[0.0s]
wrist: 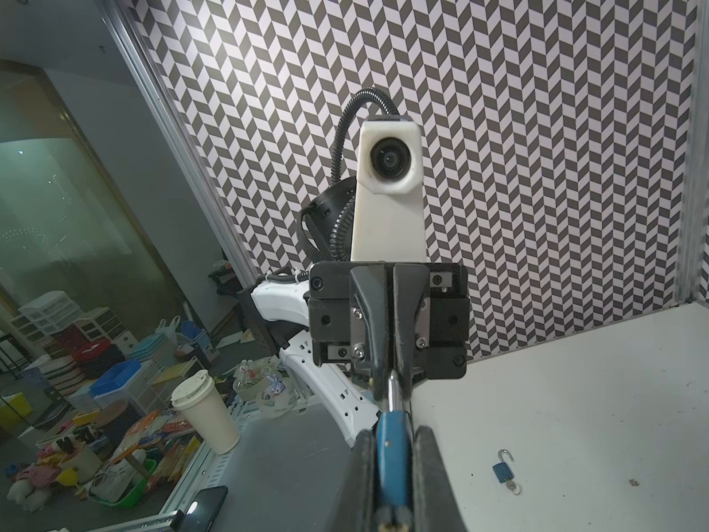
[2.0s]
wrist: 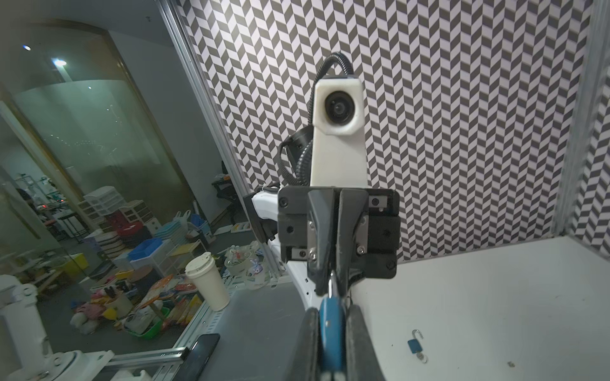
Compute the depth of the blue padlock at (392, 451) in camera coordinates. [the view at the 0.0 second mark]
7.6 centimetres.

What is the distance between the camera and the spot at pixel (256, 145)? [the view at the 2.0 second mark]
64.7 centimetres.

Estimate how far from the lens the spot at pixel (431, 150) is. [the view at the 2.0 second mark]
62.3 centimetres.

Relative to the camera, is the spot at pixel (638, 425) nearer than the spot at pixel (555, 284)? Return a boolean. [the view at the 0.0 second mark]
True

